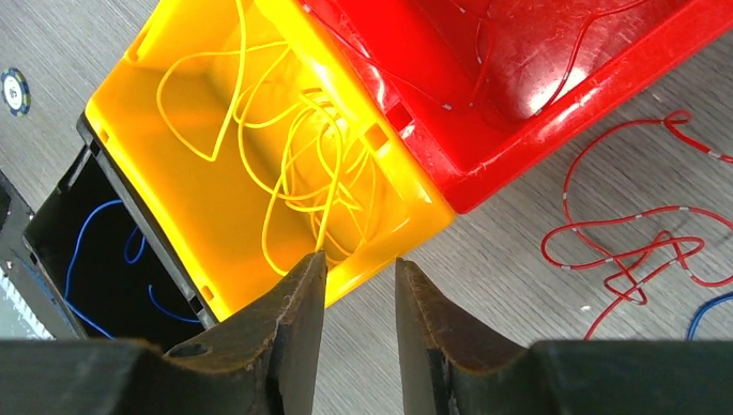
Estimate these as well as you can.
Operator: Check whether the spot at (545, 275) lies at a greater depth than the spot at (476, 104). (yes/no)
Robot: yes
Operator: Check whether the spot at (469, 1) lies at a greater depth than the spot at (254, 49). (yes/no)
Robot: no
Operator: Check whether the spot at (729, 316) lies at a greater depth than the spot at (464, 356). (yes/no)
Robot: yes
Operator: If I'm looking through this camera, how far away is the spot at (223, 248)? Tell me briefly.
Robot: The distance from the camera to the spot at (223, 248) is 0.214m.
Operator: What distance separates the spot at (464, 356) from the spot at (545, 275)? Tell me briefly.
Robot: The distance separating the spot at (464, 356) and the spot at (545, 275) is roughly 0.152m.
